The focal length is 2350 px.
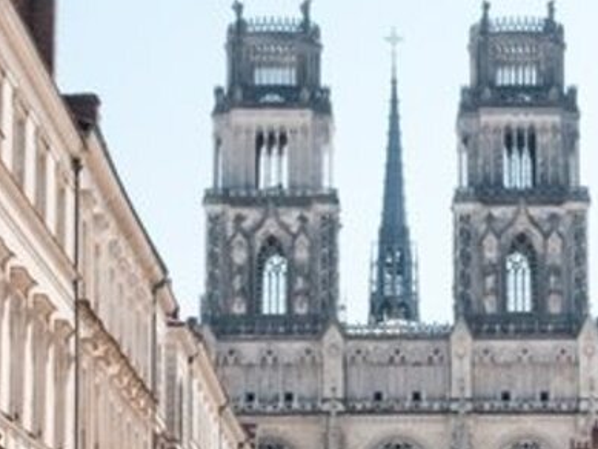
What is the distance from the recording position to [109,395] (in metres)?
59.5

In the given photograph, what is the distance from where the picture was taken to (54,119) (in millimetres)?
49509

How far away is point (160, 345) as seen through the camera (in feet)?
247

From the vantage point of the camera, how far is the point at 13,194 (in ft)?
140

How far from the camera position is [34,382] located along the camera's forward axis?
4676 cm

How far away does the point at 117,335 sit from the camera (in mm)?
62037

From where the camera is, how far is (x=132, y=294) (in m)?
67.4

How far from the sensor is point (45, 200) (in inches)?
1913

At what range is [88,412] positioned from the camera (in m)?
54.6

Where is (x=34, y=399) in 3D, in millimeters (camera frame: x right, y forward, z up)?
(-5233, 46653, -3457)
